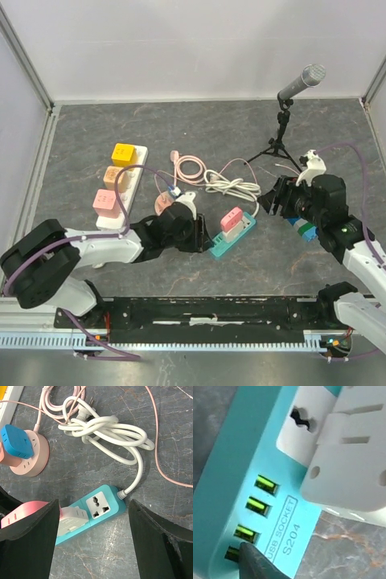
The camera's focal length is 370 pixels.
- For this image, determine the depth of the white adapter at (377, 439). Use centimetres. Return JSON.
- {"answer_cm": 13.3}
- Any idea how far the white adapter at (377, 439) is from the spot at (280, 447)? Use centimetres. Return JSON.
- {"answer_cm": 3.8}
- Quick one: depth of the spot at (248, 539)? Use centimetres. Return JSON.
- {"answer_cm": 15.0}
